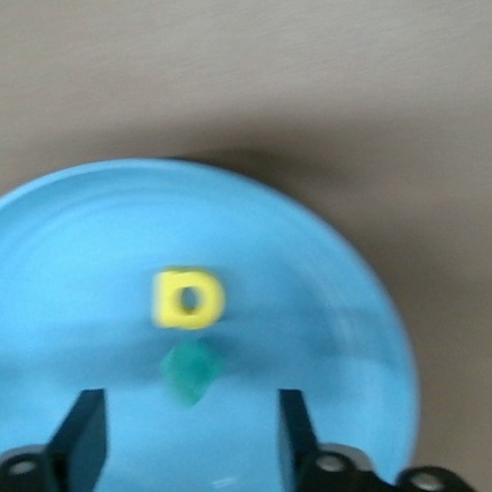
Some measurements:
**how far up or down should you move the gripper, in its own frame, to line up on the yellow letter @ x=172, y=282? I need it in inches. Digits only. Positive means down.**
-1.3

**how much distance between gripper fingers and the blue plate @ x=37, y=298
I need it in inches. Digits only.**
3.5

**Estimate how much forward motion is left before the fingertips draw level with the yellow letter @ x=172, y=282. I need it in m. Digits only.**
0.042

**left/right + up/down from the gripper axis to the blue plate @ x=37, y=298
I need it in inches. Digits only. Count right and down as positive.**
(-2.6, -0.9)

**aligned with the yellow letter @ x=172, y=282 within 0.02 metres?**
no

